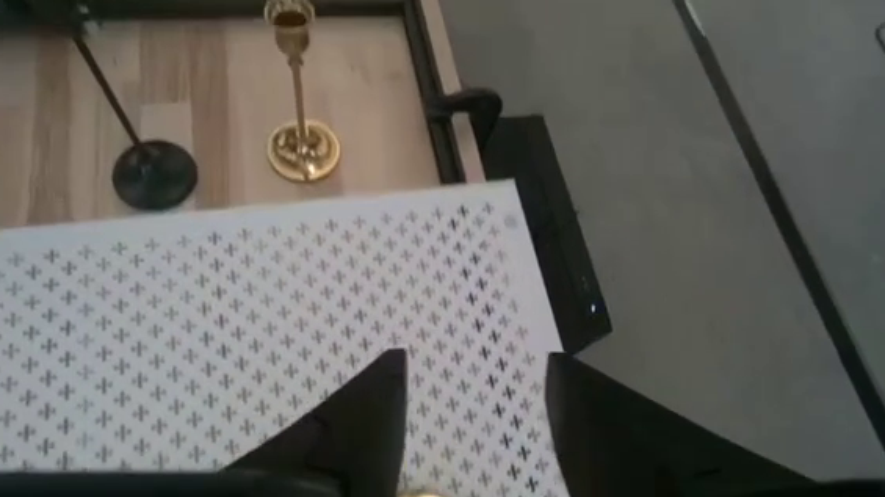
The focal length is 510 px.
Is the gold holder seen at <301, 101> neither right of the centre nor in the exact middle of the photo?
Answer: yes
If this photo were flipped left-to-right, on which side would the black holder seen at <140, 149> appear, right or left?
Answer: right
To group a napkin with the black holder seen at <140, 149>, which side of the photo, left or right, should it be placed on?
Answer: left
